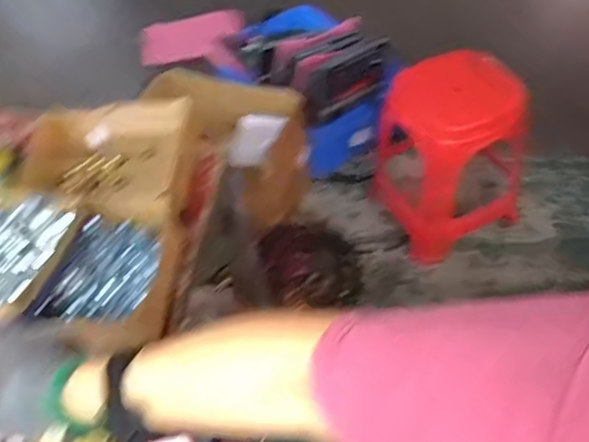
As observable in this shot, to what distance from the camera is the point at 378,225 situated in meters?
1.628

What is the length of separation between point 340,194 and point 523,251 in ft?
1.894

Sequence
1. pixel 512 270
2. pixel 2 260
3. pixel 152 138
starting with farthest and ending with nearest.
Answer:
pixel 512 270 → pixel 152 138 → pixel 2 260

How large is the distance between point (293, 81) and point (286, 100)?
0.181 ft

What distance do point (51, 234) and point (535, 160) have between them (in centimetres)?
149.9

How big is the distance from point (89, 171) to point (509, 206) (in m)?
1.154

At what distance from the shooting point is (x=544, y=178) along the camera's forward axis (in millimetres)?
1727

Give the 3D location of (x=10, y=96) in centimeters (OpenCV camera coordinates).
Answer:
(-111.0, -48.7, 236.7)

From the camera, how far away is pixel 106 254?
0.704 metres

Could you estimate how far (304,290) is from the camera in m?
1.489

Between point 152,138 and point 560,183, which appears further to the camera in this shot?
point 560,183

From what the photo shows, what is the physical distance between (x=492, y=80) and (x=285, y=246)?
2.217ft

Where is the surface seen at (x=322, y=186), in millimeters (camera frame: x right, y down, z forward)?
(88, -108, 1794)

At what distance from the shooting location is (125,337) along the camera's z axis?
61.0cm

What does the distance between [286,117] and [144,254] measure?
0.981 m

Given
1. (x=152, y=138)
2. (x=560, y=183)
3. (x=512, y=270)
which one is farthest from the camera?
(x=560, y=183)

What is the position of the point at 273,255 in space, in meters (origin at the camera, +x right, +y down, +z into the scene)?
(-0.053, 0.090, 1.520)

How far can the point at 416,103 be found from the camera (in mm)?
1495

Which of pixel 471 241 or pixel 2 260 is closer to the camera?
pixel 2 260

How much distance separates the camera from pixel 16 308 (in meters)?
0.604

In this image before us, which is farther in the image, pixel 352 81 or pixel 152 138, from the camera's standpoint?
pixel 352 81

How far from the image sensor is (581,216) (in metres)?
1.696

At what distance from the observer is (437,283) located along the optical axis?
5.118 feet
